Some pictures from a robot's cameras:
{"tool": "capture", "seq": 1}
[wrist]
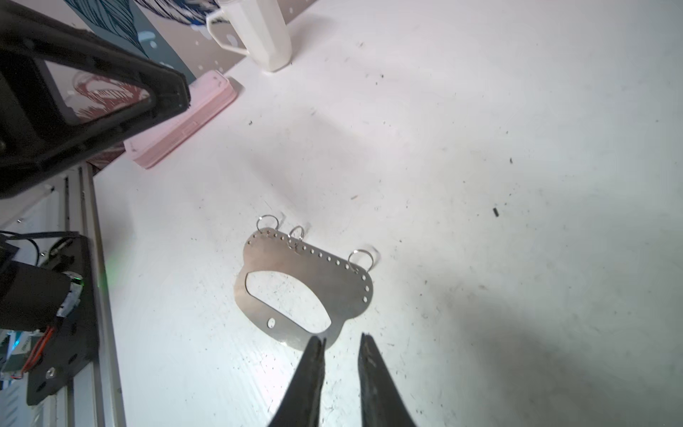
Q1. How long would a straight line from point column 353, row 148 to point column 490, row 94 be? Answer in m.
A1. 0.165 m

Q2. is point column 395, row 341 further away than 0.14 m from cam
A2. yes

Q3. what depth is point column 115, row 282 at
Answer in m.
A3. 0.301 m

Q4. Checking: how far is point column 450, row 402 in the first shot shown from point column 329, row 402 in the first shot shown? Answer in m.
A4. 0.084 m

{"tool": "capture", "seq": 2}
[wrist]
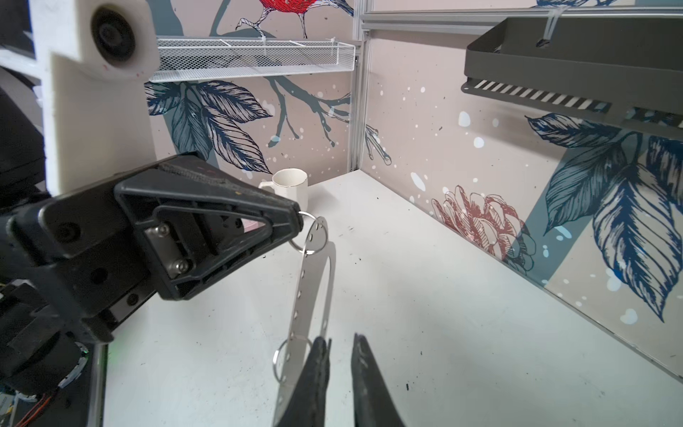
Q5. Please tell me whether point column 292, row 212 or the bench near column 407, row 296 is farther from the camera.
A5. the bench near column 407, row 296

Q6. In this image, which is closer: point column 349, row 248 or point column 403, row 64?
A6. point column 349, row 248

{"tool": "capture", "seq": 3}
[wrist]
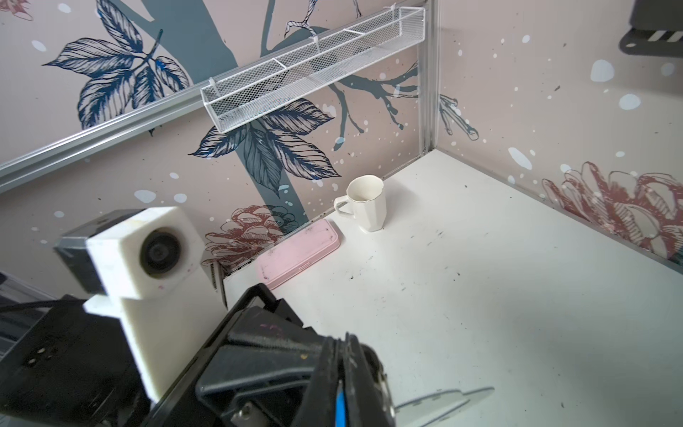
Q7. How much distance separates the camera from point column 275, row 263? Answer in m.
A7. 0.563 m

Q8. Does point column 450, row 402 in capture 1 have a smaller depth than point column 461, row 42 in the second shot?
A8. yes

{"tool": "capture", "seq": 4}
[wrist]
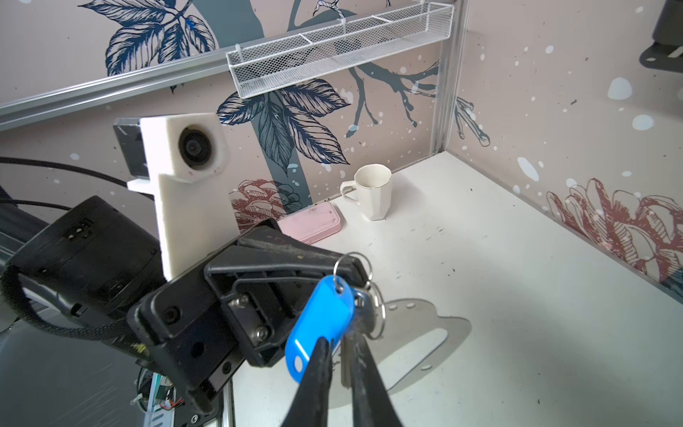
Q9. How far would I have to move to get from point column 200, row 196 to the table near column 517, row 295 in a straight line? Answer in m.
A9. 0.513 m

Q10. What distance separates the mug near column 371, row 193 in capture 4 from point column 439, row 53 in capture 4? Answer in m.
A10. 0.427 m

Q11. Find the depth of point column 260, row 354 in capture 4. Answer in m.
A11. 0.132 m

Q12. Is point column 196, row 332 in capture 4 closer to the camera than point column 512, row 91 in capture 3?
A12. yes

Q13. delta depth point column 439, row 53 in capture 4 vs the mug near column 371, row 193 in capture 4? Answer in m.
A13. 0.119 m

